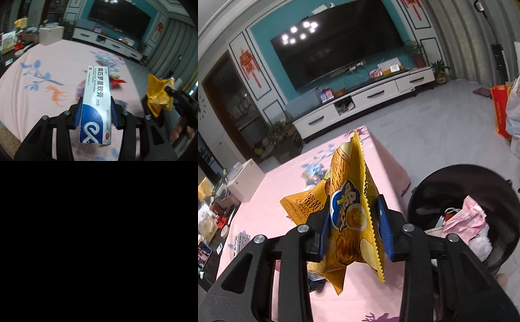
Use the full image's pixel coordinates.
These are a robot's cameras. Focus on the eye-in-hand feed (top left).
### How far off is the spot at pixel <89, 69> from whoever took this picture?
14.5 cm

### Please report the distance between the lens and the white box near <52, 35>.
39.6 cm

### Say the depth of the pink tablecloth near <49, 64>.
29.4 cm

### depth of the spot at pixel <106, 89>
11.9 cm

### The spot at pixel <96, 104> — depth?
10.4 cm

